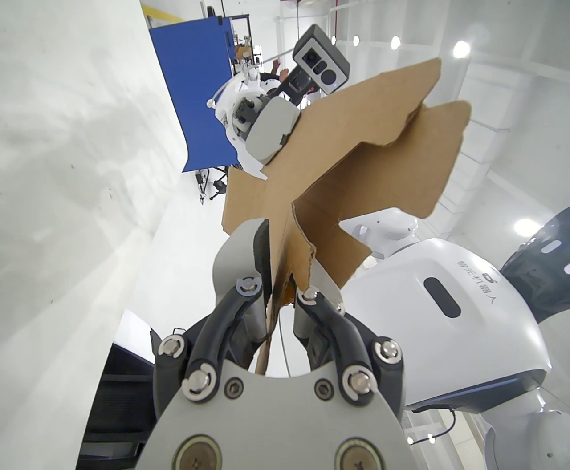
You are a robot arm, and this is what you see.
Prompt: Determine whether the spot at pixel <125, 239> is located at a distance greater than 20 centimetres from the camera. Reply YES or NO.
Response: YES.

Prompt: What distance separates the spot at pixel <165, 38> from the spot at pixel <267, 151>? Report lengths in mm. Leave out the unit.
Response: 991

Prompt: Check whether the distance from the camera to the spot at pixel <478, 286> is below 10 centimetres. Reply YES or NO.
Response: NO.

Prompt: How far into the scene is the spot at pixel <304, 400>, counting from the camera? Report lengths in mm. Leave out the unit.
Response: 56

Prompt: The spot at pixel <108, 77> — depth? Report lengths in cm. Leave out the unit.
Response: 26.5

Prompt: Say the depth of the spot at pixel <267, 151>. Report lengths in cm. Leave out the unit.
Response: 19.2

